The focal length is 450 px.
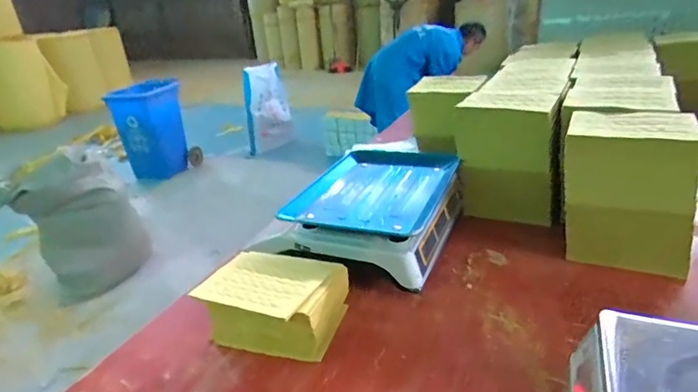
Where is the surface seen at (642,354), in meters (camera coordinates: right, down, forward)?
(0.268, 0.144, 0.407)

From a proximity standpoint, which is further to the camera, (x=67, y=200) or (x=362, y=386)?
(x=67, y=200)

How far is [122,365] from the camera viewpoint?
594 mm

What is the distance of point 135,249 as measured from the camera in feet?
7.168

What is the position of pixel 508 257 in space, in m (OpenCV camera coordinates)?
(0.265, 0.102, 0.741)

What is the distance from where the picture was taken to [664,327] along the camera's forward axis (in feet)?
1.415

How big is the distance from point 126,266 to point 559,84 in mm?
2052

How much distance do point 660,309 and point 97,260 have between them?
85.84 inches

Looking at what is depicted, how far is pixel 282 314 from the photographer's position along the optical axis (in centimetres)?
53.5

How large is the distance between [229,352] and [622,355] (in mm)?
454

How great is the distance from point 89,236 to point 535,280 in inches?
78.69

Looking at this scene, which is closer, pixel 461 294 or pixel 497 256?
pixel 461 294

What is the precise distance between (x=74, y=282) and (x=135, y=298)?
0.907ft

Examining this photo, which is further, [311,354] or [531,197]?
[531,197]

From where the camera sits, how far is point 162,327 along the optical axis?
0.653m

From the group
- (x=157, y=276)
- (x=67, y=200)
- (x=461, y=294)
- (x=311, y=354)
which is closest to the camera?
(x=311, y=354)

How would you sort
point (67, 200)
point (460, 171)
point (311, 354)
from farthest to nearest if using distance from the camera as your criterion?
point (67, 200) → point (460, 171) → point (311, 354)

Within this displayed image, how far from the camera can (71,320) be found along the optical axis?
6.862 feet

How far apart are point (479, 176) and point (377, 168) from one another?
0.196m

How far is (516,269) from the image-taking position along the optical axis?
70.6 cm

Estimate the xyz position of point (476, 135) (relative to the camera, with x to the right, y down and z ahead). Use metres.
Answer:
(0.257, -0.121, 0.901)

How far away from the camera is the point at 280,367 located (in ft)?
1.869

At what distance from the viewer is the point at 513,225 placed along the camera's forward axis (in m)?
0.818
